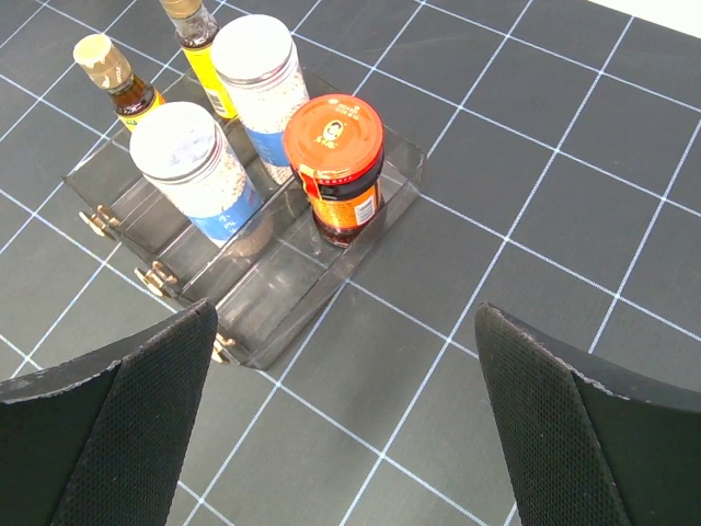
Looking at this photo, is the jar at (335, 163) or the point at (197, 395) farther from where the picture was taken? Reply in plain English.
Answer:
The jar at (335, 163), it's more distant.
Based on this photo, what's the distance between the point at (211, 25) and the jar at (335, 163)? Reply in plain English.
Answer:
Around 188 mm, point to point.
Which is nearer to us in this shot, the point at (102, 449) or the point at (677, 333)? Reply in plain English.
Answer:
Going with the point at (102, 449).
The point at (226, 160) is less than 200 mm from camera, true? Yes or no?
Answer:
no
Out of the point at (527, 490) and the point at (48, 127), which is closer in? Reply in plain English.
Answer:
The point at (527, 490), I think.
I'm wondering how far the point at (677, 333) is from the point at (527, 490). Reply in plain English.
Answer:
They're about 332 mm apart.
